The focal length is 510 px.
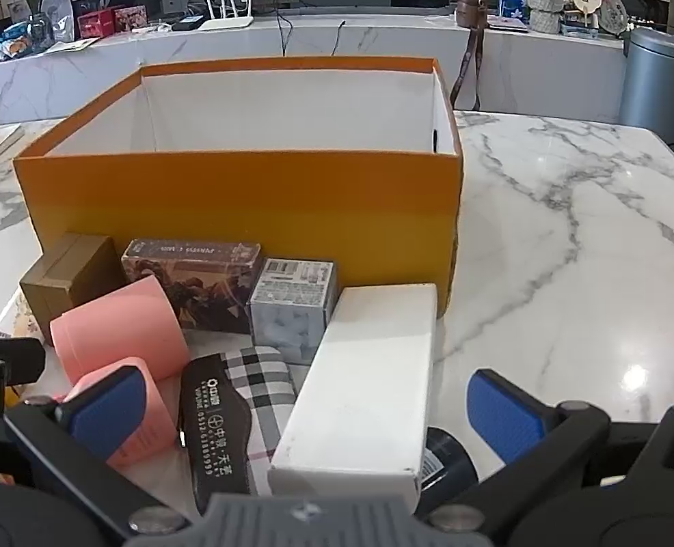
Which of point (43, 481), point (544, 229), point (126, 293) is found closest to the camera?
point (43, 481)

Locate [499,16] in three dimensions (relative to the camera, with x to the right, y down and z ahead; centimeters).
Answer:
(61.8, -94.8, 167.7)

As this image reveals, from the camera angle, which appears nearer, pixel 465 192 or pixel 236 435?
pixel 236 435

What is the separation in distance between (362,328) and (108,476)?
8.27 inches

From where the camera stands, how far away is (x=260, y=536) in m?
0.053

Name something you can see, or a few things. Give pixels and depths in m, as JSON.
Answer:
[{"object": "long white box", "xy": [364, 385], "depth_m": 0.227}, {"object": "open orange box", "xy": [242, 200], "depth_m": 0.293}]

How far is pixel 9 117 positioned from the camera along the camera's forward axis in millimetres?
1946

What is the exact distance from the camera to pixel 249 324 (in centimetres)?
29.1

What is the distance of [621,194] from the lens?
1.510 ft

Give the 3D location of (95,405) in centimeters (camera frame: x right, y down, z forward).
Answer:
(-5.3, 3.0, 10.1)

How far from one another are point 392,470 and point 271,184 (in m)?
0.172

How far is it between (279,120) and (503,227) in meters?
0.232

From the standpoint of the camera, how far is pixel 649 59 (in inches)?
52.58

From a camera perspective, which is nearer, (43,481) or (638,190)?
(43,481)

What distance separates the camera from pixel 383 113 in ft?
1.516

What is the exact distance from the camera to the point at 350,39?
5.354 feet

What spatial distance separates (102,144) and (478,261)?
0.331 metres

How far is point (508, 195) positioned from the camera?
459mm
